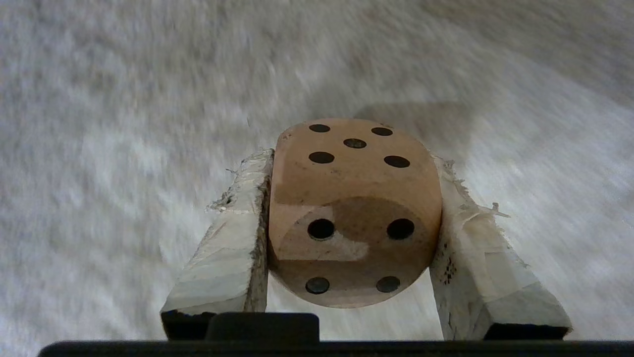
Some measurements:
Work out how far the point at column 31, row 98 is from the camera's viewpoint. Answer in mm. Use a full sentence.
The camera is separated from the point at column 31, row 98 by 166mm.

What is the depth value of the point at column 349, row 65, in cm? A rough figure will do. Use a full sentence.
The point at column 349, row 65 is at a depth of 14cm.

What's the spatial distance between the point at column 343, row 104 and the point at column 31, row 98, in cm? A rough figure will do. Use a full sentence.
The point at column 343, row 104 and the point at column 31, row 98 sit about 16cm from each other.

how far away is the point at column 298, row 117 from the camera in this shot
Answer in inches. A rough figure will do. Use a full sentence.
From the lens, the point at column 298, row 117 is about 6in away.

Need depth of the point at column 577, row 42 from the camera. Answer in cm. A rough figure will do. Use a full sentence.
The camera is separated from the point at column 577, row 42 by 12cm.

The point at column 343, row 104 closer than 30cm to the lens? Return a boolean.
True

